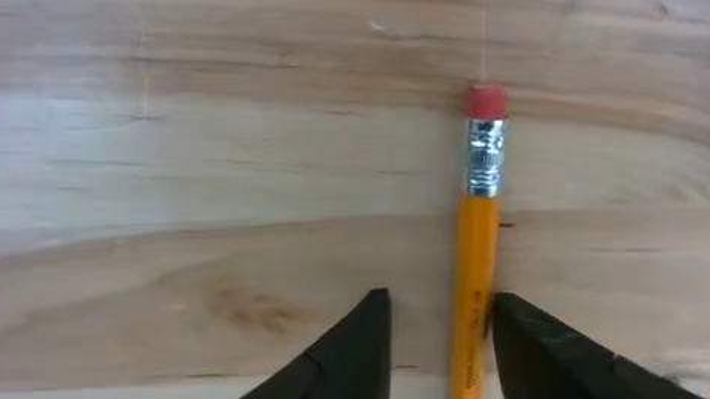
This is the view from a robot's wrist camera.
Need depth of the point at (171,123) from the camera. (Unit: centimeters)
9.5 cm
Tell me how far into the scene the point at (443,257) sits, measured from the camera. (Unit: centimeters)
9.8 cm
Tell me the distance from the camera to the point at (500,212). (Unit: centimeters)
9.3 cm
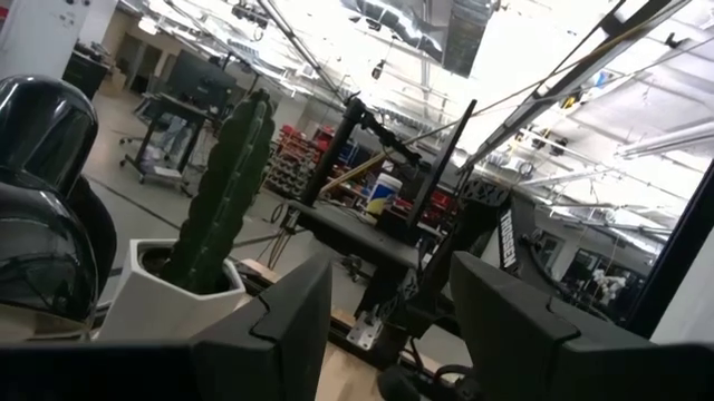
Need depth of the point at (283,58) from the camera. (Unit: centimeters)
448.3 cm
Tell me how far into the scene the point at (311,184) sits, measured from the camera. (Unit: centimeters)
112.7 cm
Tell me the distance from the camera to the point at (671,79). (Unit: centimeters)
281.6 cm
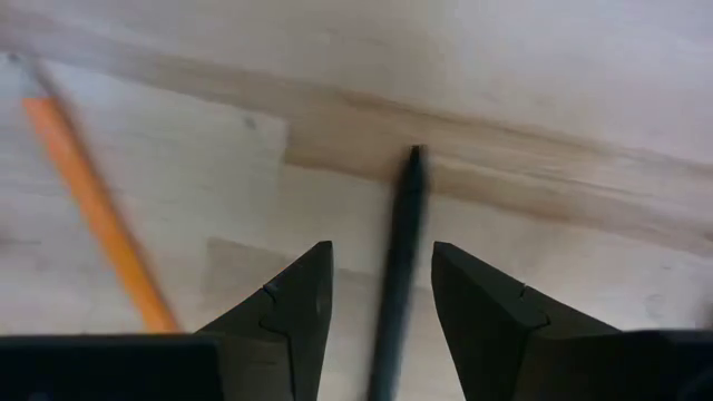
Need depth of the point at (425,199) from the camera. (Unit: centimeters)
10.8 cm
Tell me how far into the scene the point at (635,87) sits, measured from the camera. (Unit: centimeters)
9.3 cm
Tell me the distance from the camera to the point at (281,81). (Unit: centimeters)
10.0 cm
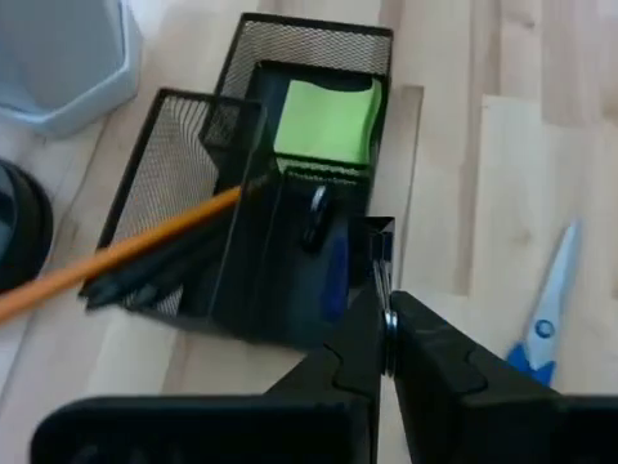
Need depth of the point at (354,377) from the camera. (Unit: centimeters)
6.2 cm
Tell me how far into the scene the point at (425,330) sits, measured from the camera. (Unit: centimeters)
7.8 cm
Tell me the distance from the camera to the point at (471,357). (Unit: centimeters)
6.6 cm
